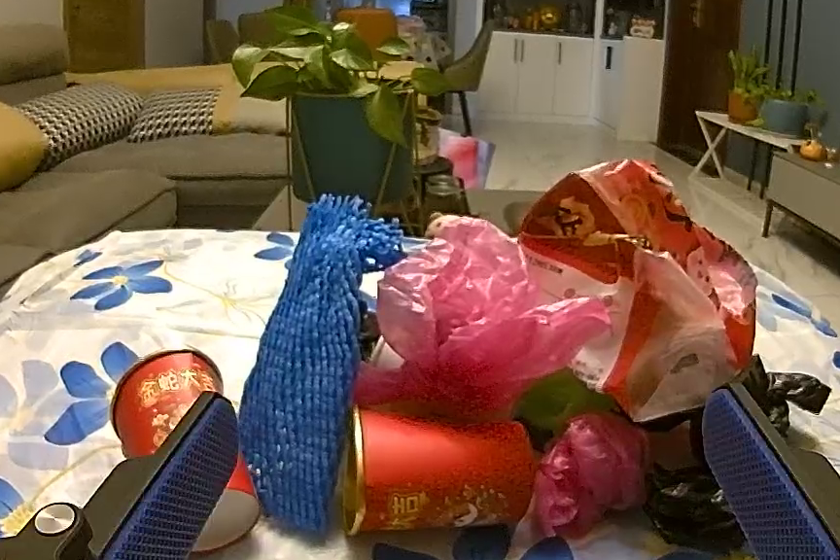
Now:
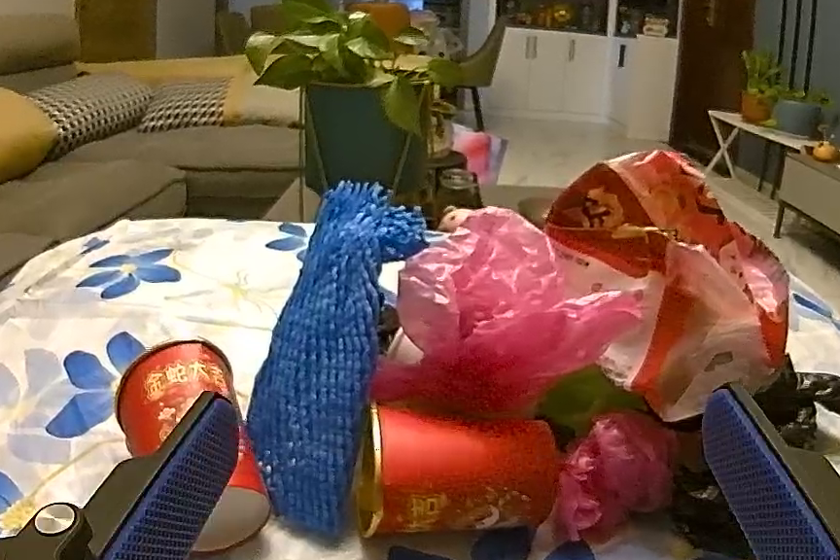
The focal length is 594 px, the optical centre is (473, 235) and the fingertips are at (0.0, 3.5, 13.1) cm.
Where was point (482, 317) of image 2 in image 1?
[458, 324]
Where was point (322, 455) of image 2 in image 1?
[308, 457]
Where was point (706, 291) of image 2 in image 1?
[672, 296]
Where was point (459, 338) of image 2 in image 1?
[436, 345]
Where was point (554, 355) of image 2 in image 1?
[527, 359]
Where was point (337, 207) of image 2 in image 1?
[320, 220]
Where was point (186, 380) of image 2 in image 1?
[178, 388]
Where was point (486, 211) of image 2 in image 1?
[463, 221]
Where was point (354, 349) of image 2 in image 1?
[336, 356]
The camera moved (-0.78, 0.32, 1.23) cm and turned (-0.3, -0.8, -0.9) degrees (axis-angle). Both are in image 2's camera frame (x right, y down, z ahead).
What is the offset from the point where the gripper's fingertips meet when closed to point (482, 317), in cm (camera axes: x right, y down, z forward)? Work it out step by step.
In image 1: (458, 324)
Lens distortion: small
Corrected for the turn = (458, 324) rotated by (0.3, 0.8, 0.9) degrees = (465, 321)
Parallax in x = 465 - 482 = -17 px
Pixels from centre = 465 - 473 = -8 px
Depth = (focal length * move right - pixels from centre * move ahead) / parallax = (594 * (-0.78) - (-8) * 1.23) / (-17) = (-463.32 - (-9.84)) / (-17) = -453.48 / (-17) = 26.7 cm
Right of the camera = (x - centre x) * depth / focal length = (482 - 473) * 26.7 / 594 = 0.4 cm
Down from the camera = (y - centre y) * depth / focal length = (317 - 235) * 26.7 / 594 = 3.7 cm
Offset = (right, down, depth) - fingertips = (0.4, 3.7, 26.7) - (0.0, 3.5, 13.1) = (0.4, 0.2, 13.6) cm
Between the fingers? no
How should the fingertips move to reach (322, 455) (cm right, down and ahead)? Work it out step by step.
In image 1: (308, 457)
Lens distortion: too large to triangulate
Estimated depth ~ 25.2 cm
Right of the camera ~ -6.9 cm
Down from the camera ~ 10.0 cm
Offset = (right, down, depth) - fingertips = (-6.9, 10.0, 25.2) - (0.0, 3.5, 13.1) = (-6.9, 6.5, 12.1) cm
Between the fingers? no
